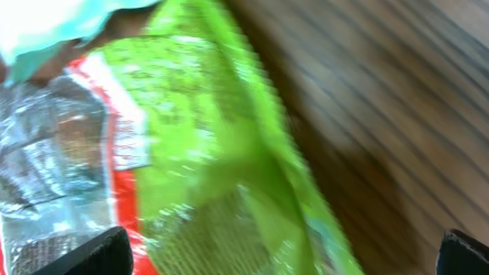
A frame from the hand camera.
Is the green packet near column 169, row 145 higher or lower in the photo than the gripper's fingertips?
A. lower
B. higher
B.
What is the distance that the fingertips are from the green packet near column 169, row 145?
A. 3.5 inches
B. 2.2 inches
B.
